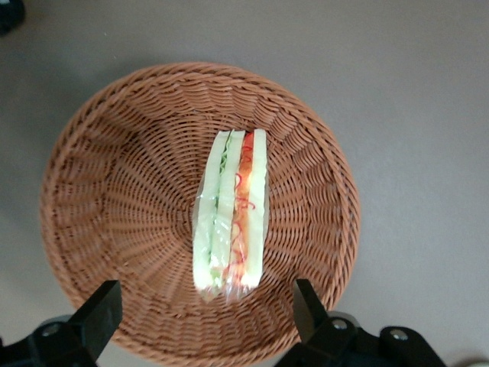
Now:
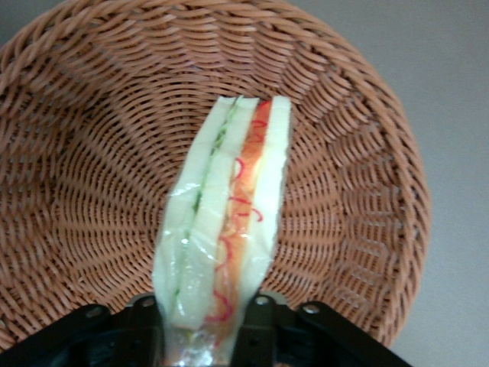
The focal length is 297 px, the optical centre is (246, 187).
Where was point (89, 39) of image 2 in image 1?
[126, 103]
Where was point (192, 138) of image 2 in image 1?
[197, 160]
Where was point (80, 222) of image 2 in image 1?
[123, 223]
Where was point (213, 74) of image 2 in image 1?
[208, 114]
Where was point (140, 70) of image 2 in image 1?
[158, 116]
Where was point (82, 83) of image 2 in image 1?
[121, 129]
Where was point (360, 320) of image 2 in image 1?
[321, 279]
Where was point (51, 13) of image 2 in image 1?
[103, 92]
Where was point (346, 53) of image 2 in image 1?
[290, 100]
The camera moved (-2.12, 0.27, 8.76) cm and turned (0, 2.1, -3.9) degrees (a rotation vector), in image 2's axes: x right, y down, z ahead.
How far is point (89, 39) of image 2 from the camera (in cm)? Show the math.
Same point in image 1: (126, 103)
Lens distortion: small
With the camera's turn undone = (126, 103) rotated by (0, -2.1, 3.9) degrees = (119, 93)
Shift in y = 93 - 39 = 54 px
Pixels from centre = 93 - 187 = -94 px
Depth = (focal length · move down - pixels from centre · move ahead) / shift = (297 · 0.27 - (-94) · 8.76) / 54 = (80.19 - (-823.44)) / 54 = 903.63 / 54 = 16.7 cm
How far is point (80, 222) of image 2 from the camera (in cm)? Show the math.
Same point in image 1: (123, 223)
Lens distortion: small
With the camera's turn undone = (123, 223) rotated by (0, -2.1, 3.9) degrees = (108, 215)
Shift in x = 108 - 80 = 28 px
Pixels from centre = 108 - 246 = -138 px
Depth = (focal length · move right - pixels from centre · move ahead) / shift = (297 · (-2.12) - (-138) · 8.76) / 28 = (-629.64 - (-1208.88)) / 28 = 579.24 / 28 = 20.7 cm
